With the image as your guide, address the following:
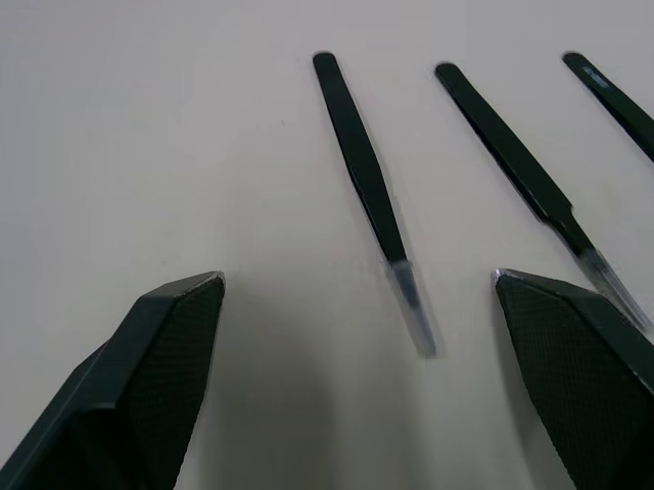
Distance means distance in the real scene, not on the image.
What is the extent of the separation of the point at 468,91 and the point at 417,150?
0.032 meters

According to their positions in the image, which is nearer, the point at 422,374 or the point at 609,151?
the point at 422,374

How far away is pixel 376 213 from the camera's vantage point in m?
0.108

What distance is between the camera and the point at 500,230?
110 mm

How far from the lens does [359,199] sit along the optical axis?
0.115m

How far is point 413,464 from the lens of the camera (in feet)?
0.275

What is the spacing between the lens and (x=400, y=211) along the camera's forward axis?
0.369 feet

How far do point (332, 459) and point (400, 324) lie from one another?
3.4cm

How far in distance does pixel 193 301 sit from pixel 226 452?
3.3cm

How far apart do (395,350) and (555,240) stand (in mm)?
55

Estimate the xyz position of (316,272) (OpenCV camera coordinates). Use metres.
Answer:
(-0.002, 0.007, 0.104)

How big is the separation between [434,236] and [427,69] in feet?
0.227

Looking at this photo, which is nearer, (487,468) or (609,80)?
(487,468)

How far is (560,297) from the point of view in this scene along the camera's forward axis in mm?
73

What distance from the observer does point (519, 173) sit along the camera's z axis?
0.382 feet

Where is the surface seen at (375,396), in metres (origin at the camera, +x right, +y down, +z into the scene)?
(0.011, 0.034, 0.090)

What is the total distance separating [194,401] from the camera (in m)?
0.079

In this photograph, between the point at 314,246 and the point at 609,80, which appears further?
the point at 609,80

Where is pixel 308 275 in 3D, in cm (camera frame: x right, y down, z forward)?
(-0.4, 0.8, 10.4)

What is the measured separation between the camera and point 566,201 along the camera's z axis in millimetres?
111

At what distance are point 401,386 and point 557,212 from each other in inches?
2.53
